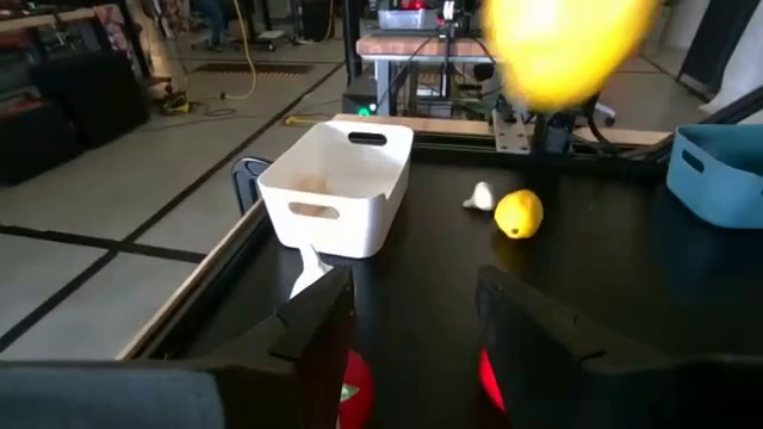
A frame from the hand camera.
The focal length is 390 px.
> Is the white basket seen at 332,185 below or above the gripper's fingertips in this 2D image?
Above.
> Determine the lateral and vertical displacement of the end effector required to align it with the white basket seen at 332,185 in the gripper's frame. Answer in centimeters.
Left 7.9 cm / down 7.7 cm.
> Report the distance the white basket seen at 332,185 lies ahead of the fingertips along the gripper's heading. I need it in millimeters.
391 mm.
